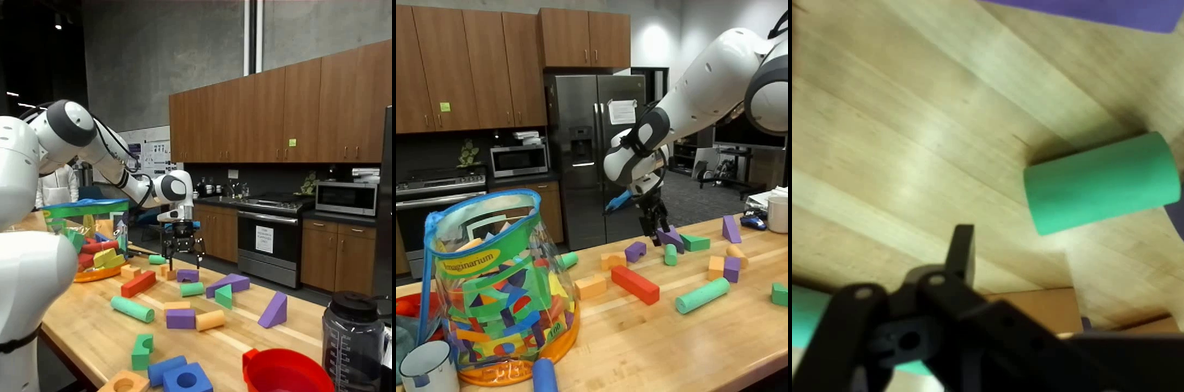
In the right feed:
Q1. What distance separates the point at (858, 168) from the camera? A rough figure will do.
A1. 23 cm

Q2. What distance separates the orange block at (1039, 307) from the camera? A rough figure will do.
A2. 29 cm

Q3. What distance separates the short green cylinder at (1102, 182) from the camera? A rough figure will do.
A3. 19 cm

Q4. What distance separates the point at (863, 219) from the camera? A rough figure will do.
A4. 25 cm

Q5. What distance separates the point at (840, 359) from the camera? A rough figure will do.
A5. 9 cm

